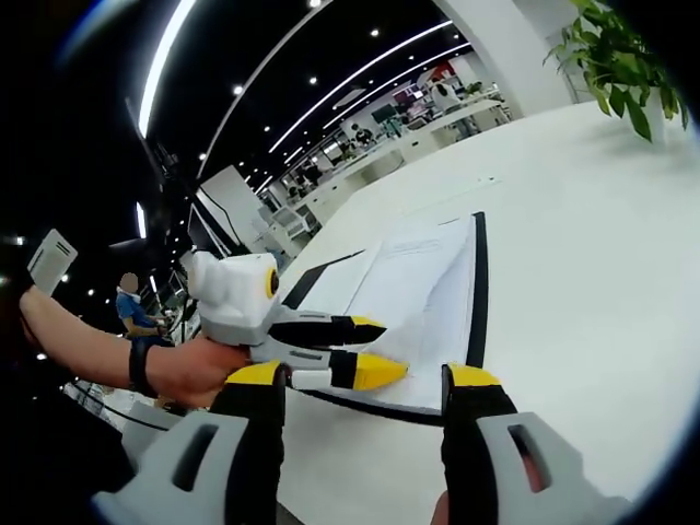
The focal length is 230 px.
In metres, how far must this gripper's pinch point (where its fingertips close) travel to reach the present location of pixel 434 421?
0.089

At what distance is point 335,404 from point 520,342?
199 millimetres

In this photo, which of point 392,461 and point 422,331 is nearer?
point 392,461

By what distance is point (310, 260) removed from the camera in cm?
71.9

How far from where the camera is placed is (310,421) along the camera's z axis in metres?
0.221

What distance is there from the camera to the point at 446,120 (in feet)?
6.604

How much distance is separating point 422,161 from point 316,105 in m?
4.890

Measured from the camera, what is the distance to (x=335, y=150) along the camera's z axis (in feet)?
17.233

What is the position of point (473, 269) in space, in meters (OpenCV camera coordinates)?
(0.135, 0.002, 0.250)

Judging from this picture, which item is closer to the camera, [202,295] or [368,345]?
[202,295]

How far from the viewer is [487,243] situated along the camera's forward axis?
0.913 ft

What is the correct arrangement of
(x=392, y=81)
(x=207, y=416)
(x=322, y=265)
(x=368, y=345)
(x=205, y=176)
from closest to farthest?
(x=207, y=416) < (x=368, y=345) < (x=322, y=265) < (x=205, y=176) < (x=392, y=81)

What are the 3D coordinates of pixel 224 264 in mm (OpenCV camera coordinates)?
(-105, -3, 160)

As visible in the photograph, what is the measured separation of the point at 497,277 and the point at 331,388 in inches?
8.75

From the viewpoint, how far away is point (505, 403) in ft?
0.208

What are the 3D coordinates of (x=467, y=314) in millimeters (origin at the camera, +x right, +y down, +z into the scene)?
(107, 46, 207)

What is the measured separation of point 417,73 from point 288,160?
438.7cm

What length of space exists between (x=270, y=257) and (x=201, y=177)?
209.62 inches

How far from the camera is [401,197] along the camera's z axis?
2.165ft

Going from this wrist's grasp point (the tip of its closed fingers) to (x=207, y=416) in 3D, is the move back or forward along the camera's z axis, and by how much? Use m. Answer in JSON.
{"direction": "back", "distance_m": 0.073}

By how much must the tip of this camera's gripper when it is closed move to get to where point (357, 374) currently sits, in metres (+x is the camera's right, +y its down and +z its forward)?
(-0.005, 0.021, 0.041)

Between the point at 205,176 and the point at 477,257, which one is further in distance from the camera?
the point at 205,176

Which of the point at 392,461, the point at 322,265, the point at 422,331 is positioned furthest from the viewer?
the point at 322,265

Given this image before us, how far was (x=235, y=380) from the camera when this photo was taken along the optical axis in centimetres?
8.3

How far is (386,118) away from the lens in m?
4.605

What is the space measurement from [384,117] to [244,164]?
3.571m

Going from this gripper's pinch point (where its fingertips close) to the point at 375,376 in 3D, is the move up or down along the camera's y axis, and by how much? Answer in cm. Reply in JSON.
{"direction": "down", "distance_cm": 2.6}
